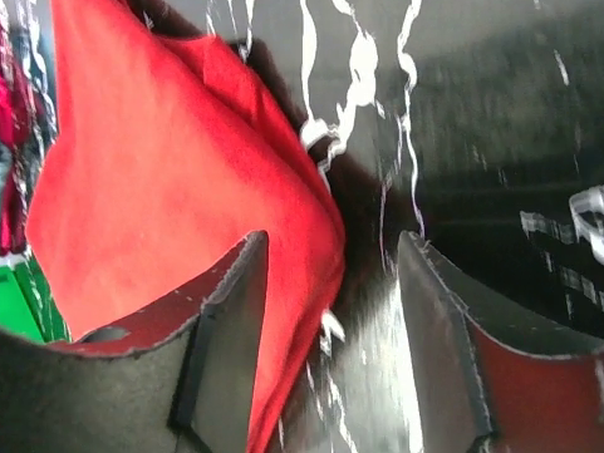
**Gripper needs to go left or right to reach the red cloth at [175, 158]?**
Left.

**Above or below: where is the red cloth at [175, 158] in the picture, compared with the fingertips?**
Above.

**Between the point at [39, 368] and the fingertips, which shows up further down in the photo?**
The point at [39, 368].

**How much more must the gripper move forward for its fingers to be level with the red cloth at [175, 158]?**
6.1 centimeters.

